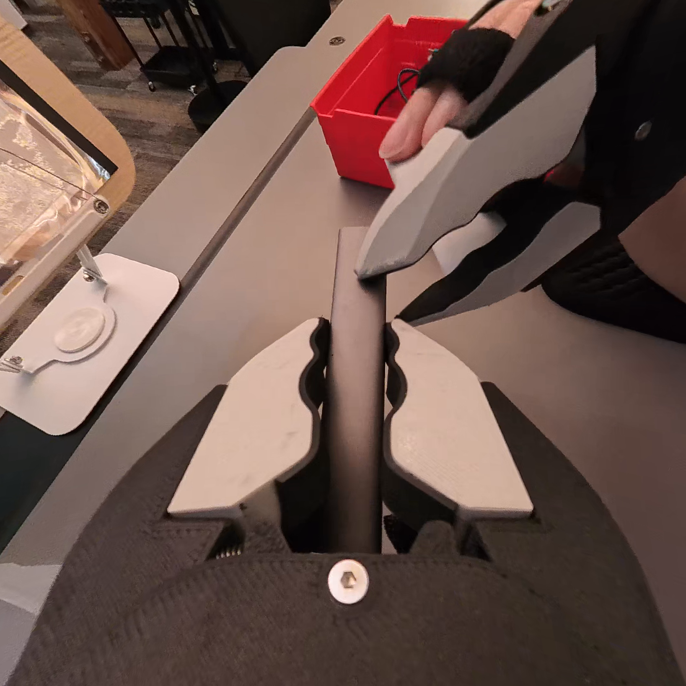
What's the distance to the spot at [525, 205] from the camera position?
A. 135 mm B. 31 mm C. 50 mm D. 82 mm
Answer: A
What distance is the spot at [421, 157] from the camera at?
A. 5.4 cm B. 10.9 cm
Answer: B
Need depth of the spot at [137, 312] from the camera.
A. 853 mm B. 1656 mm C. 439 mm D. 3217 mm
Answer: C
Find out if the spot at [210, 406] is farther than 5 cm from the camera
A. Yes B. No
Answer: A
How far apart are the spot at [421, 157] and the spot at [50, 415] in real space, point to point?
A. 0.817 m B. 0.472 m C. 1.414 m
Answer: B
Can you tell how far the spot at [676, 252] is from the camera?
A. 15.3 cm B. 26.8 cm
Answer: B
